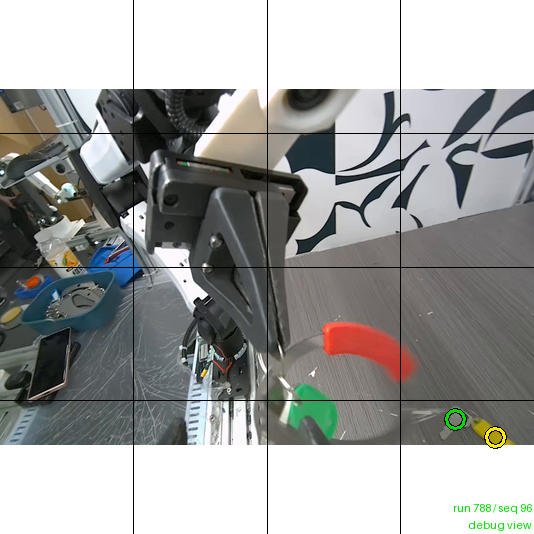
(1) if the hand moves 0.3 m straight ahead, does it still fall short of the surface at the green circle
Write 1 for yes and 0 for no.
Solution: 0
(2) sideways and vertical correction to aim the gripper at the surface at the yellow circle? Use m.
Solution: Just 0.327 m right and 0.232 m down.
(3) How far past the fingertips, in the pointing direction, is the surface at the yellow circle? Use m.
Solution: I'd say 0.149 m.
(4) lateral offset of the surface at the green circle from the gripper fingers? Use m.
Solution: Approximately 0.297 m right.
